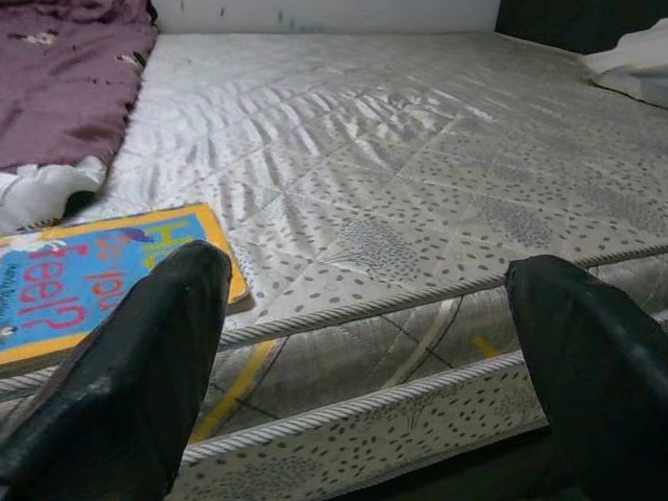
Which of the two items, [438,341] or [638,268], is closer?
[438,341]

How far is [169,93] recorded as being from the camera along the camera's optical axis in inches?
31.35

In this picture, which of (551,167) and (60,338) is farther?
(551,167)

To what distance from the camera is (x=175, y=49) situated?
3.676 feet

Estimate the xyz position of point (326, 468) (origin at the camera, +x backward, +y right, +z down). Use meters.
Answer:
(-0.369, -0.007, 0.192)

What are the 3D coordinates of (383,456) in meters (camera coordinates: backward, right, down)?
(-0.391, 0.046, 0.193)

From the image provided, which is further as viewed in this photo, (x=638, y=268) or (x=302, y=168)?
(x=302, y=168)

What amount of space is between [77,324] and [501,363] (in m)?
0.334

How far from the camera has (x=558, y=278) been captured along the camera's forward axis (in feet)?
0.273

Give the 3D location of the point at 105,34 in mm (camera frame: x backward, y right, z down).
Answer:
(-1060, -569, -530)

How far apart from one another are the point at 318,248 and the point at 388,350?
0.385ft

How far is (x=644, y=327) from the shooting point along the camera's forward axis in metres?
0.067

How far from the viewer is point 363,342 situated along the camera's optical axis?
321 millimetres

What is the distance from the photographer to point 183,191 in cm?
48.2

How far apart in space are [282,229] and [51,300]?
199mm

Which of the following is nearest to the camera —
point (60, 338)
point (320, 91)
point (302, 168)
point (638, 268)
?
point (60, 338)

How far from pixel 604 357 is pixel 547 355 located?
0.018 meters

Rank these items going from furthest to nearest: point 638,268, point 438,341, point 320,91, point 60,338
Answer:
point 320,91
point 638,268
point 438,341
point 60,338

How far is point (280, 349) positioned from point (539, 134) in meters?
0.591

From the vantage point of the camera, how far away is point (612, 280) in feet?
1.282

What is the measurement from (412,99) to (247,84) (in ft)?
1.093

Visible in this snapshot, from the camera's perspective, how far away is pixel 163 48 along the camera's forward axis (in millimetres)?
1126

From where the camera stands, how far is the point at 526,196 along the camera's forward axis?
498 mm
